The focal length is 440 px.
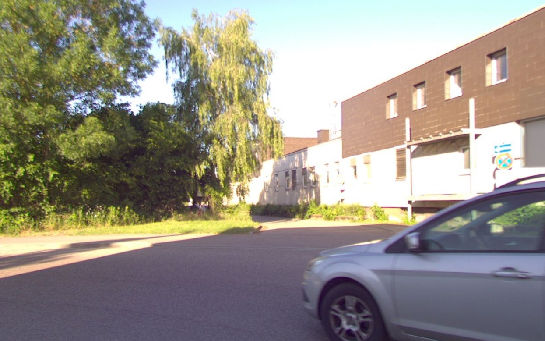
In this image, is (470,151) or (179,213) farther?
(179,213)

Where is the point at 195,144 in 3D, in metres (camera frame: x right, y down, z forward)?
(-4.42, -1.41, 24.72)

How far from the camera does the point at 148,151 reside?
876 inches

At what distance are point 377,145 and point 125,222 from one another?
14516mm

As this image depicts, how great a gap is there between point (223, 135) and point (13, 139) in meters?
11.1

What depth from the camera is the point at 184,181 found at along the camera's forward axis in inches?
947

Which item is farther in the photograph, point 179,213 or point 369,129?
point 369,129

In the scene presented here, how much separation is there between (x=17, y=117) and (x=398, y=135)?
1781 centimetres

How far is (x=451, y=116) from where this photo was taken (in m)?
20.0

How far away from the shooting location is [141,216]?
2276cm

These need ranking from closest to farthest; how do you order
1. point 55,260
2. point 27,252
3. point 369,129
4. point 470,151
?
point 55,260, point 27,252, point 470,151, point 369,129

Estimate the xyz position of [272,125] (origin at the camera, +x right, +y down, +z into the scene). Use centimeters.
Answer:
(-5, -253, 2589)

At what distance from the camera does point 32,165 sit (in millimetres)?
17638

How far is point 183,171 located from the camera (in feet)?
77.5

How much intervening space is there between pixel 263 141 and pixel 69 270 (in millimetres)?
16775

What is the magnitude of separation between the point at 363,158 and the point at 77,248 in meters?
18.6

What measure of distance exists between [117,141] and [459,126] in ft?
49.2

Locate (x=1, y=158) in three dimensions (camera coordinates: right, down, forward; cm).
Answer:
(-1024, -46, 1602)

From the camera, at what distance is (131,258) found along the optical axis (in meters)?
10.1

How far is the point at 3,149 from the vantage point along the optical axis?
16257 millimetres

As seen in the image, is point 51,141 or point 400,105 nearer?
point 51,141

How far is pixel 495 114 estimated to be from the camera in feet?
58.1

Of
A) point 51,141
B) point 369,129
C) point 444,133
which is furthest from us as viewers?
point 369,129
